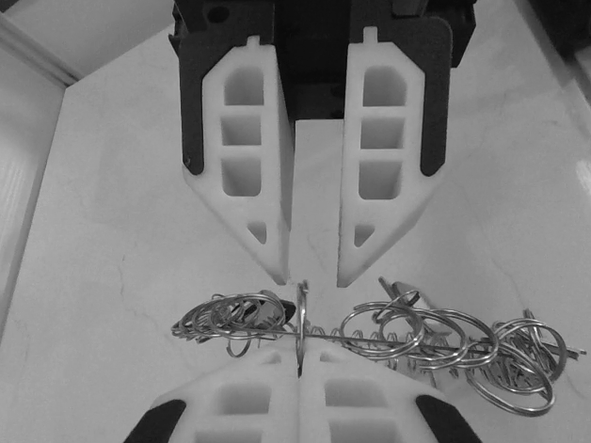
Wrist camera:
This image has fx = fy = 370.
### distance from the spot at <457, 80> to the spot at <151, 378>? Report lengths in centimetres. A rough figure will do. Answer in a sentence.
In the real scene, the spot at <457, 80> and the spot at <151, 378> are separated by 41 cm, point to point.

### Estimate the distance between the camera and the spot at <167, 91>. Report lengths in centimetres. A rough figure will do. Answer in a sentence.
Measured from the camera, the spot at <167, 91> is 54 cm away.

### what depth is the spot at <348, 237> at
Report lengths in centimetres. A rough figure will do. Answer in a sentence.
The image puts the spot at <348, 237> at a depth of 9 cm.

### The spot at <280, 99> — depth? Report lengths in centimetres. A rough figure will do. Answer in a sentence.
The spot at <280, 99> lies at roughly 11 cm from the camera.

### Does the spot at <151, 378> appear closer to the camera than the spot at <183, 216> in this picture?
yep

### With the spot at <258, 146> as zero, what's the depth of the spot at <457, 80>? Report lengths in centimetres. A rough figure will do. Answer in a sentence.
The depth of the spot at <457, 80> minus the depth of the spot at <258, 146> comes out to 23 cm.

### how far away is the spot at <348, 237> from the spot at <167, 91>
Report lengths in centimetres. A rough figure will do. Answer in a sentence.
As the crow flies, the spot at <167, 91> to the spot at <348, 237> is 53 cm.

